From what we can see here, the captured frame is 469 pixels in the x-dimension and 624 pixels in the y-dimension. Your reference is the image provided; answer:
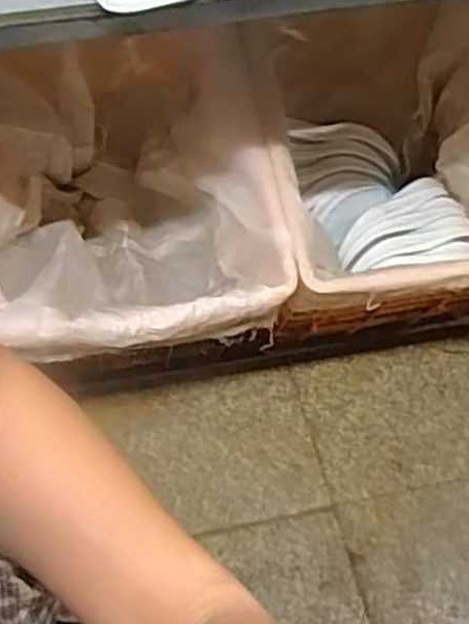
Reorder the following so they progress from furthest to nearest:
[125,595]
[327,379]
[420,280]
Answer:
[327,379] > [420,280] > [125,595]

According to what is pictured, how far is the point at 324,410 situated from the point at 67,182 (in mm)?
677

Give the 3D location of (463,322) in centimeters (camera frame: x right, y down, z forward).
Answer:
(45.0, 2.0, 154.5)

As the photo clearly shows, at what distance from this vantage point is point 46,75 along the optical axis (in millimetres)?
1283

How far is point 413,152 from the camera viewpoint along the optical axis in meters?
1.521

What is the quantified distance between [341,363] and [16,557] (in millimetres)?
1273

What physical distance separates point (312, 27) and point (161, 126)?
1.170 ft

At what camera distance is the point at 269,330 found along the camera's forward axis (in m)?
1.209

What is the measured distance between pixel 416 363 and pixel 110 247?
674 millimetres

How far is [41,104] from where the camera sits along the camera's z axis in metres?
1.231

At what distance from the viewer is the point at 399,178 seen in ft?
4.914

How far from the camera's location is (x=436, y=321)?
59.58 inches

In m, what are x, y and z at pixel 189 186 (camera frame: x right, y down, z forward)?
(-0.086, -0.240, 1.440)

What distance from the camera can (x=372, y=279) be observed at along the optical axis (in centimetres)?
109.5

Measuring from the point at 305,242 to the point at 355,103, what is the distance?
0.542 metres

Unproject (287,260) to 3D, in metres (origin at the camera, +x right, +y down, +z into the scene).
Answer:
(0.073, -0.073, 1.073)

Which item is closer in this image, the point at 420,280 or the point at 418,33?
the point at 420,280

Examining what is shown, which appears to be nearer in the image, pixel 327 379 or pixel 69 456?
pixel 69 456

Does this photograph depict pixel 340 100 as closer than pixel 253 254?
No

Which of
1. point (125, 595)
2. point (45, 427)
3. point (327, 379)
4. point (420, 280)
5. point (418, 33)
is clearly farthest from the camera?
point (327, 379)

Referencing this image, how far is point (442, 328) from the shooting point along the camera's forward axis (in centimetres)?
156.2

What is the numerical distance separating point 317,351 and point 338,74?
1.797ft

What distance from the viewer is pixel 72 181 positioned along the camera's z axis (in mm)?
1407
